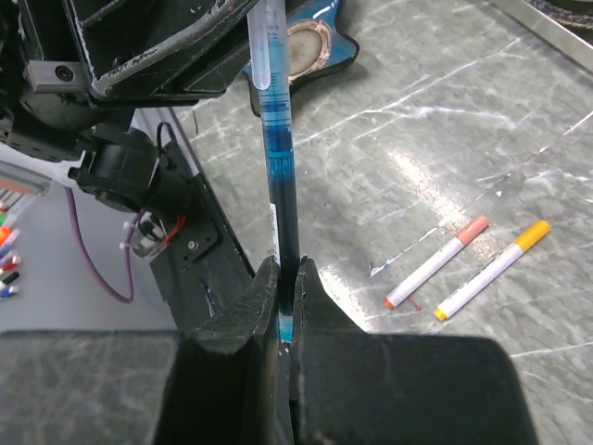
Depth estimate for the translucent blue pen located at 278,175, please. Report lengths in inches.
4.7 inches
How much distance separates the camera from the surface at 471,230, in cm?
33.3 centimetres
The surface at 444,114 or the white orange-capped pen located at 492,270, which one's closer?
the white orange-capped pen located at 492,270
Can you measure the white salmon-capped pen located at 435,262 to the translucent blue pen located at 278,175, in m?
0.263 metres
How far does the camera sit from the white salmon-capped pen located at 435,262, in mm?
340 millimetres
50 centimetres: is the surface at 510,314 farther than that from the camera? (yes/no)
no
